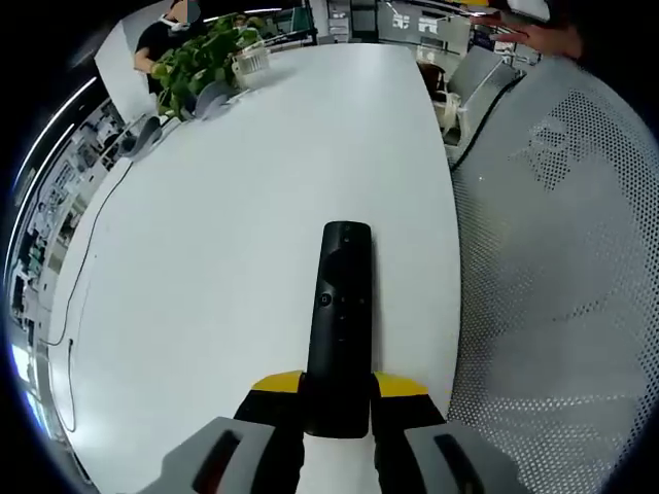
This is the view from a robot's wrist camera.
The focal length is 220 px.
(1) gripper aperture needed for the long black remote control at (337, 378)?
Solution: 3.3 cm
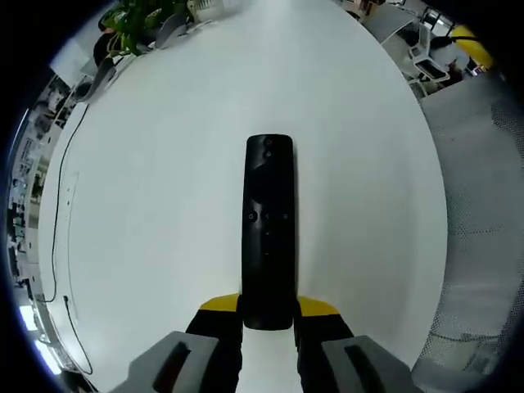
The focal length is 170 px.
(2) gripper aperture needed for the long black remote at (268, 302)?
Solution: 3.5 cm
